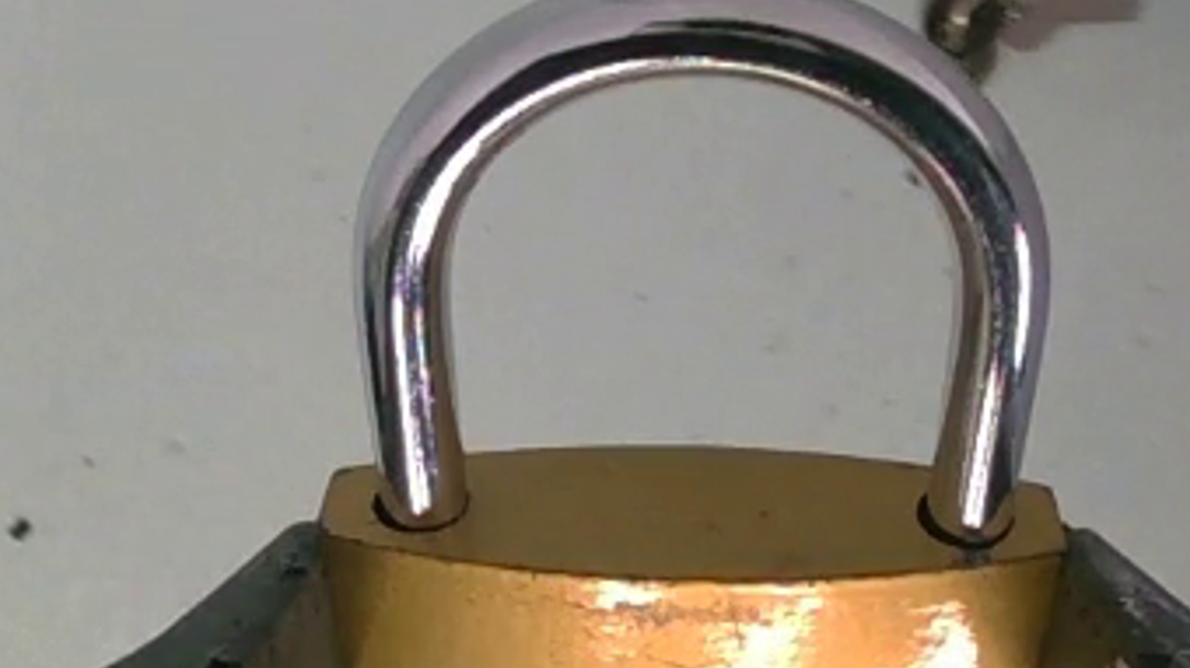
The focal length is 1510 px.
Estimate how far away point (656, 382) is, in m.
0.285
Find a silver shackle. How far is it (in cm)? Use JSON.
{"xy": [621, 29], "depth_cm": 10.8}
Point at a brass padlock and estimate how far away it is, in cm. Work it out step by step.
Pixel: (691, 641)
Edges: (379, 438), (1020, 438)
Size in the image = 1020 - 379 = 641 px
Actual size ~ 5.4 cm
Distance = focal length * actual size / size in the image = 1510 * 5.4 / 641 = 12.7 cm
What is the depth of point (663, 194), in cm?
26.3
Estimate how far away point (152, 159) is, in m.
0.228
